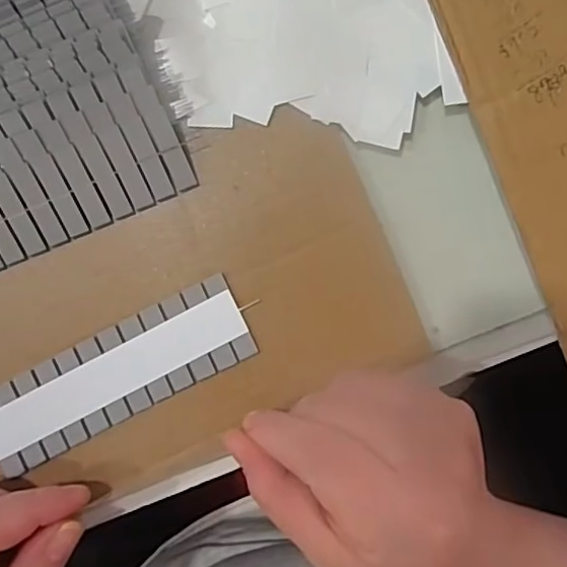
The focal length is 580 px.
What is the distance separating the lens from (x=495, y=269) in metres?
0.277

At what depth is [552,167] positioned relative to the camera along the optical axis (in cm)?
25.4

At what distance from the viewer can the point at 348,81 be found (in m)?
0.258

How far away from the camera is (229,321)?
26.1 centimetres

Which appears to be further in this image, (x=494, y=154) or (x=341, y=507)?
(x=494, y=154)

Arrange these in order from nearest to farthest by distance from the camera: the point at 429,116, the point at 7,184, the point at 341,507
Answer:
the point at 341,507
the point at 7,184
the point at 429,116

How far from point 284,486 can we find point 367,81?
176mm

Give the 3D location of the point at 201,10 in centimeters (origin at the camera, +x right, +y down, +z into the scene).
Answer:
(-3.7, -12.4, 24.9)

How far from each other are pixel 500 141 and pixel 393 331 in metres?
0.097

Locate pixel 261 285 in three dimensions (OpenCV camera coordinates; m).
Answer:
(-0.010, 0.000, 0.266)

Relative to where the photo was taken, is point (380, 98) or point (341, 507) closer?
point (341, 507)

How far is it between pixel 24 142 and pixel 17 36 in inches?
1.71

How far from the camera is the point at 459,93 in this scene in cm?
25.8

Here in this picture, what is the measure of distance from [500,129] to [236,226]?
124 millimetres

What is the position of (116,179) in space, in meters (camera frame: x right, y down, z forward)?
(-0.075, -0.047, 0.250)

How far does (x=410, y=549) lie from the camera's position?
0.208 m

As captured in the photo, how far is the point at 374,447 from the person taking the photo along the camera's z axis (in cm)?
21.6

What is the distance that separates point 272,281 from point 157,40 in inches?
4.86

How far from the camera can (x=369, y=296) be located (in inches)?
10.71

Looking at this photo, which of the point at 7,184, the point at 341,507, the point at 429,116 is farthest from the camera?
the point at 429,116

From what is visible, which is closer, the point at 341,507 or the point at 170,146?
the point at 341,507

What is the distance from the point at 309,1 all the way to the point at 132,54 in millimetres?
85

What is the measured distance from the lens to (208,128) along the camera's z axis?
0.829ft
